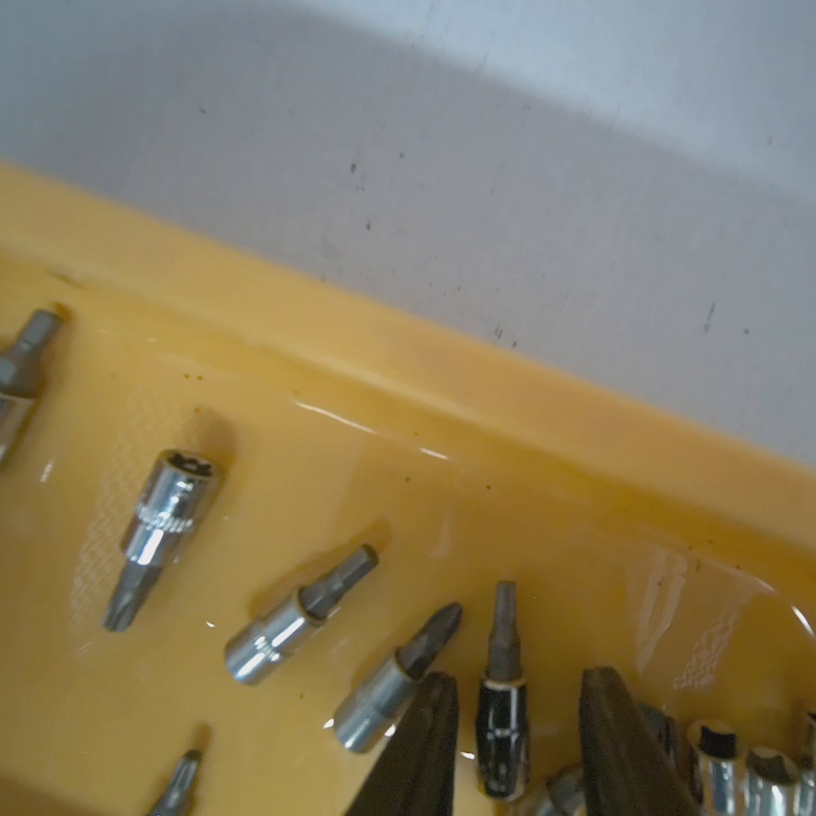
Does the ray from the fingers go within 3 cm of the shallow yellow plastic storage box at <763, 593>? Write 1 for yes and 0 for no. 0
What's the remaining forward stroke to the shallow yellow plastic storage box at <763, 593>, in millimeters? The shallow yellow plastic storage box at <763, 593>: 14 mm.
